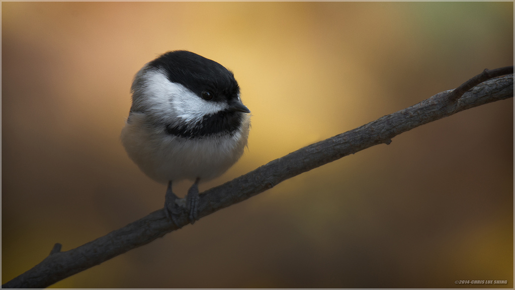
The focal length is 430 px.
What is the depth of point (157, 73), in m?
0.193
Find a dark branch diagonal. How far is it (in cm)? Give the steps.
Position in the image: (265, 179)
Opposite edges: (5, 284), (510, 75)
Size in pixels = sqrt((510 - 5)**2 + (284 - 75)**2) = 547 px
Real size ~ 23.1 cm
Distance from the camera = focal length * real size / size in pixels = 430 * 23.1 / 547 = 18.2 cm
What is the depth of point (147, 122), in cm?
19.1
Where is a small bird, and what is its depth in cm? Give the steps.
Position in the image: (184, 123)
Opposite edges: (176, 222), (187, 52)
Size in pixels = sqrt((187 - 176)**2 + (222 - 52)**2) = 170 px
Real size ~ 7.5 cm
Distance from the camera = focal length * real size / size in pixels = 430 * 7.5 / 170 = 19.0 cm
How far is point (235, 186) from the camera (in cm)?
18.6
